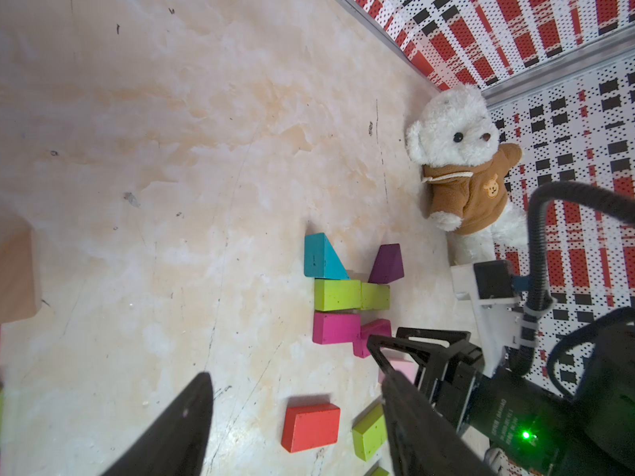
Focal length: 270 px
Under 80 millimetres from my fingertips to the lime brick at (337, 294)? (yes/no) no
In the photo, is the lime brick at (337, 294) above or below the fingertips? above
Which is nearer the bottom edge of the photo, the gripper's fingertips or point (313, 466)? point (313, 466)
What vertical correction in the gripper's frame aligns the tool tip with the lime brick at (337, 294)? down 92 millimetres
